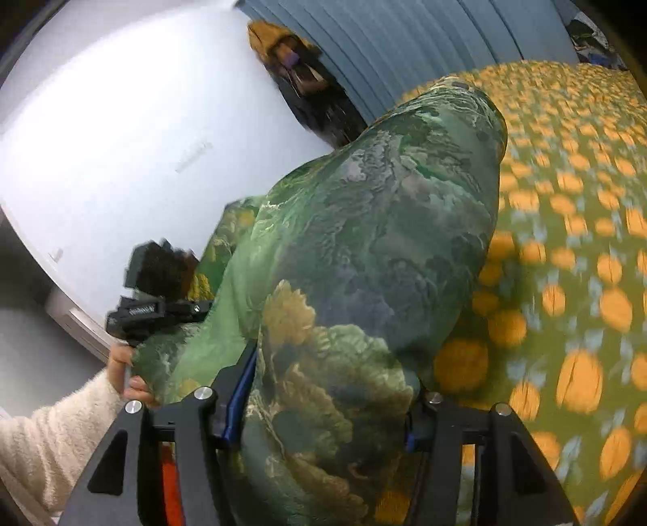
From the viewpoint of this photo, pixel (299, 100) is 168.2 cm away.
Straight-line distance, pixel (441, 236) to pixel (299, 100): 218.6 cm.
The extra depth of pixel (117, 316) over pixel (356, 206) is 9.7 cm.
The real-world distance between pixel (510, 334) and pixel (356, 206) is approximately 17.1 cm.
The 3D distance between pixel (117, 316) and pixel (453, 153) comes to 30.3 cm.
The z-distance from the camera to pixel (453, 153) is 9.6 cm.
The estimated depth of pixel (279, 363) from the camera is 8.7 cm.
